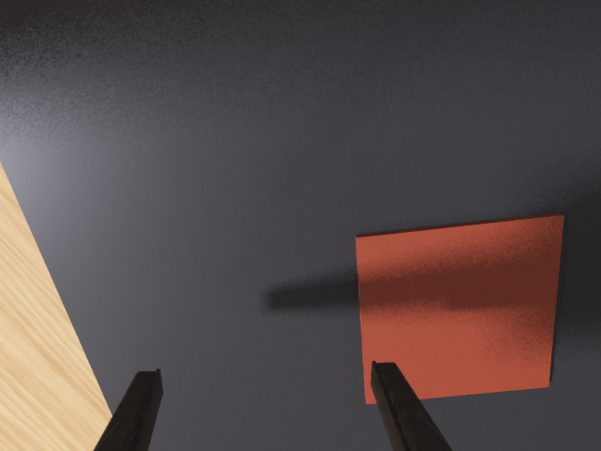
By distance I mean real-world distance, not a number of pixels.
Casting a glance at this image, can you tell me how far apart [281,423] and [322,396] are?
0.068ft

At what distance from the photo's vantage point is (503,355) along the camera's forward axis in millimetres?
179

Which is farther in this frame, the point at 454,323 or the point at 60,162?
the point at 454,323

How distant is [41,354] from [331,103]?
0.14 meters

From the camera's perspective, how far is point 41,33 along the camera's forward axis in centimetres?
13.4

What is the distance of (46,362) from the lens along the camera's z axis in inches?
6.73

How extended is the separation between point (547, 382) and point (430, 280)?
0.213ft

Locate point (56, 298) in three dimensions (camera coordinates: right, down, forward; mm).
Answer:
(-89, 27, 163)

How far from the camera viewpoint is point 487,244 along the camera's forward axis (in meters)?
0.16

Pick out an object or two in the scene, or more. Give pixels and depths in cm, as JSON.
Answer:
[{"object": "tile", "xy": [461, 304], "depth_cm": 17.1}]

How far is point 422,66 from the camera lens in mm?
146

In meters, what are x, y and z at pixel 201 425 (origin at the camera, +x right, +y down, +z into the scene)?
(-0.040, 0.080, 0.184)

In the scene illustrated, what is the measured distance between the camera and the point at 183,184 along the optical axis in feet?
0.50

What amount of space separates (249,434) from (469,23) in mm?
167

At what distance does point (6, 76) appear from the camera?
0.450 feet

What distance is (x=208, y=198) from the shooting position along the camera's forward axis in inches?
6.08
